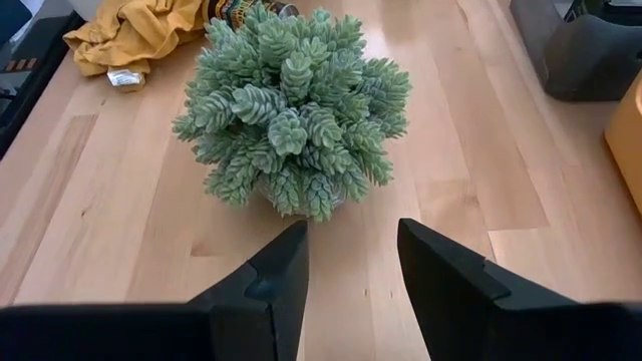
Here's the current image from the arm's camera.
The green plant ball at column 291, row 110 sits eighty-nine millimetres from the gripper's fingertips.
